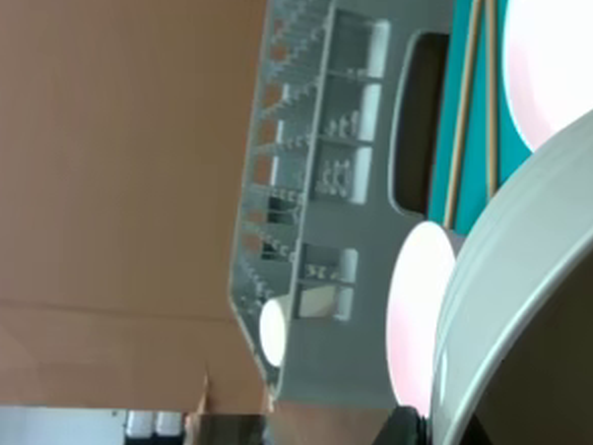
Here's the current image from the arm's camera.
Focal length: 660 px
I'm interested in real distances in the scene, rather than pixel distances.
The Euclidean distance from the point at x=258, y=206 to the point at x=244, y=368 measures 0.300 meters.
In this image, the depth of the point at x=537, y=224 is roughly 0.083 meters.
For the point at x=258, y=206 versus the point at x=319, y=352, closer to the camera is the point at x=319, y=352.
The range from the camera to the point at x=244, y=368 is 1.121 meters.
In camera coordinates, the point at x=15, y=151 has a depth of 1.047 meters.
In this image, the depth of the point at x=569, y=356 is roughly 0.119 meters.
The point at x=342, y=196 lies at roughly 0.534 meters from the camera.
